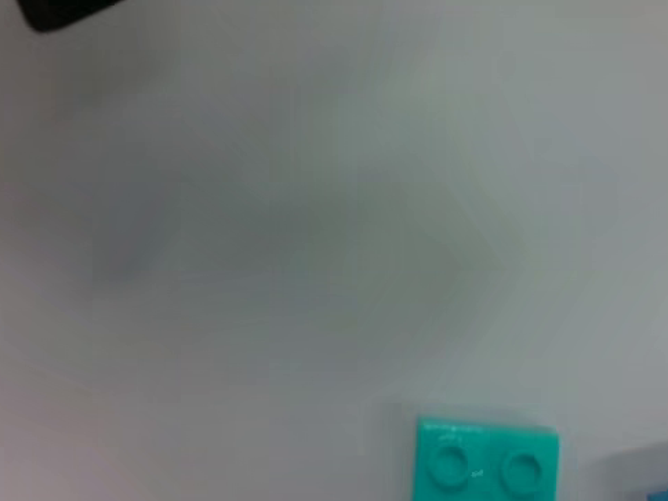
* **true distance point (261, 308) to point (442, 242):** 46 mm
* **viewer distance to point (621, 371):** 188 mm
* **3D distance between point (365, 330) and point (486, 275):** 31 mm
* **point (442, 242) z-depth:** 195 mm
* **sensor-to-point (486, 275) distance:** 194 mm
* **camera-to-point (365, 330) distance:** 196 mm
